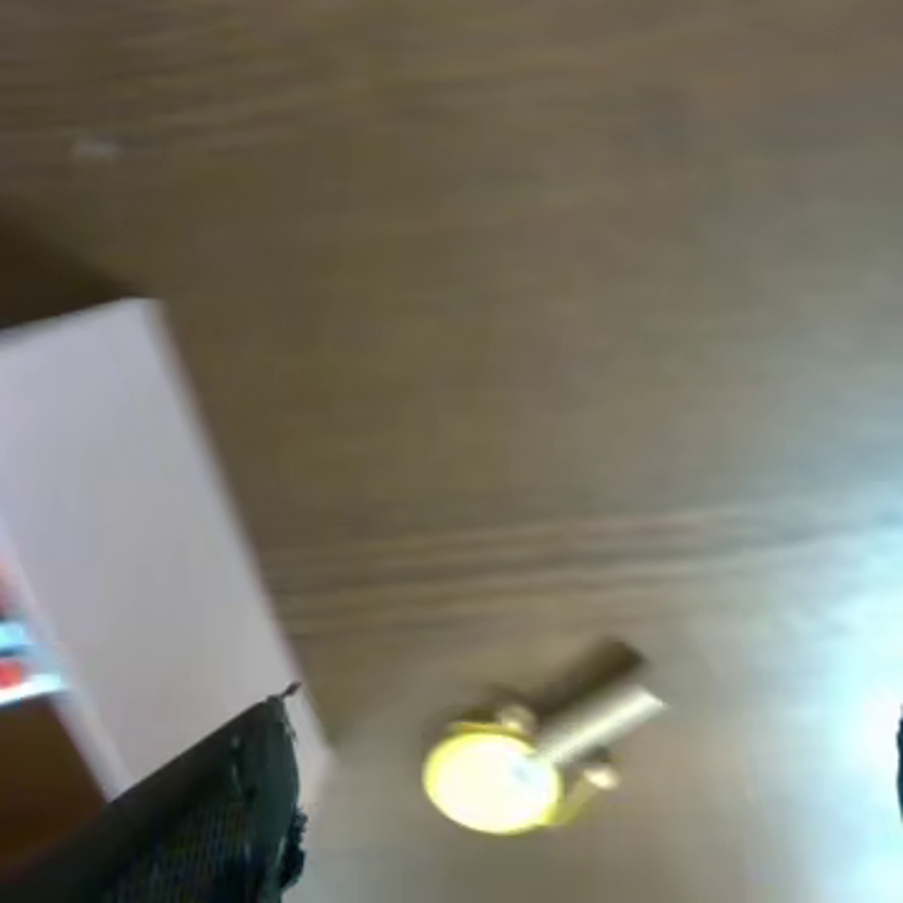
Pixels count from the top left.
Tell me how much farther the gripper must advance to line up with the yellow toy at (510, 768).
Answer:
160mm
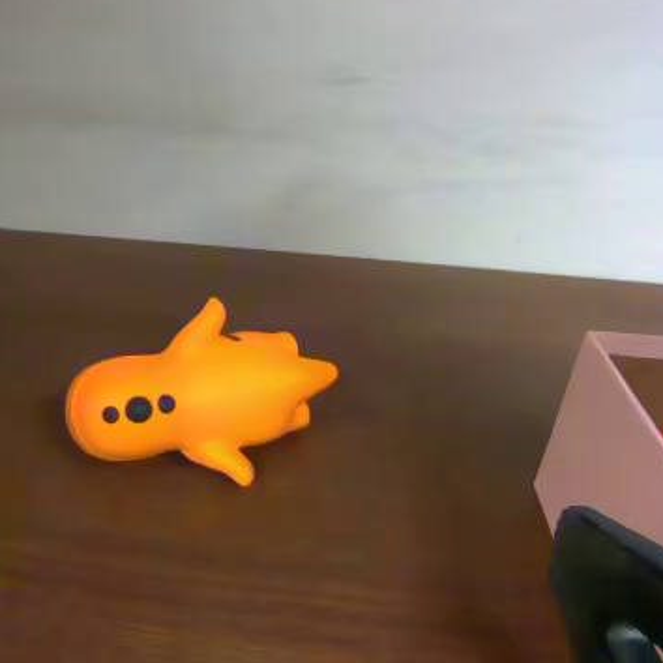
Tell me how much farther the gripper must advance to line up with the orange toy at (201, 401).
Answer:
201mm
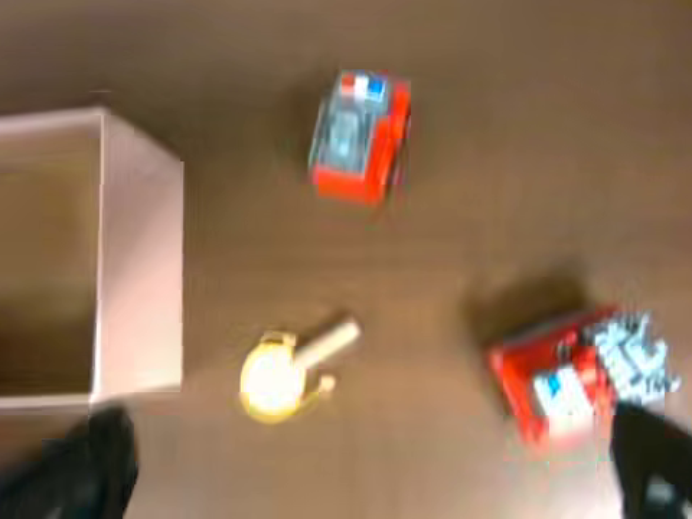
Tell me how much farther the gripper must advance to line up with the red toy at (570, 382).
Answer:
147mm
